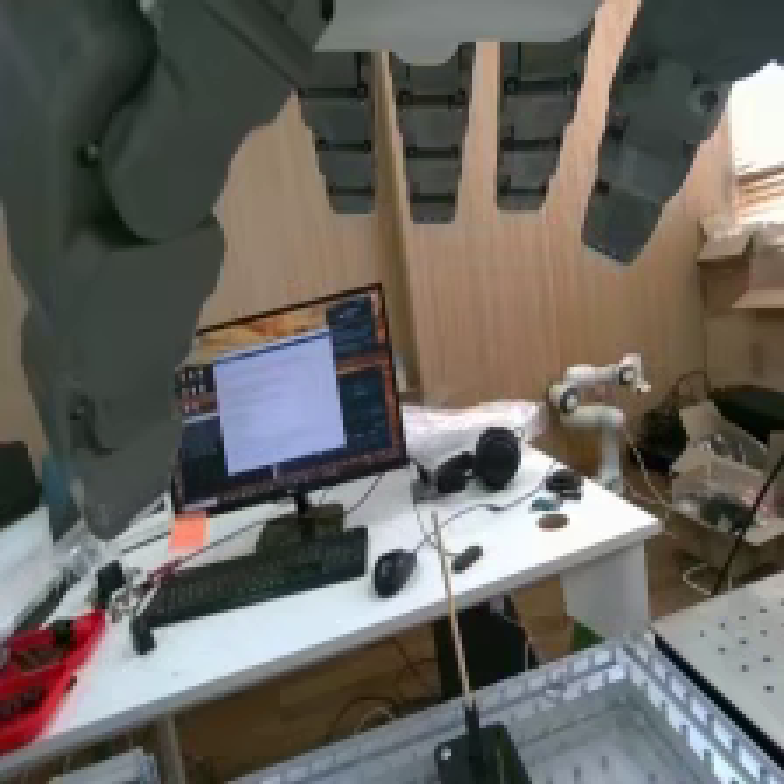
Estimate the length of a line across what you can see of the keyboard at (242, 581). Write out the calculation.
Real size ≈ 42.9 cm
Opposite edges: (152, 603), (367, 551)
Size in pixels = √((367 - 152)² + (603 - 551)²) = 221 px
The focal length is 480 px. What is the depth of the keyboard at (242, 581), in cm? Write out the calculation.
Distance = focal length · real size / size in pixels = 480 · 42.9 / 221 = 93.2 cm
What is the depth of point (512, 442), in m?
1.091
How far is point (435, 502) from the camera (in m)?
1.099
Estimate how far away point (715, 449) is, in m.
2.341
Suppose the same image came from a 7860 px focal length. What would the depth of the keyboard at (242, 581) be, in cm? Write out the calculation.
Distance = focal length · real size / size in pixels = 7860 · 42.9 / 221 = 1525.8 cm
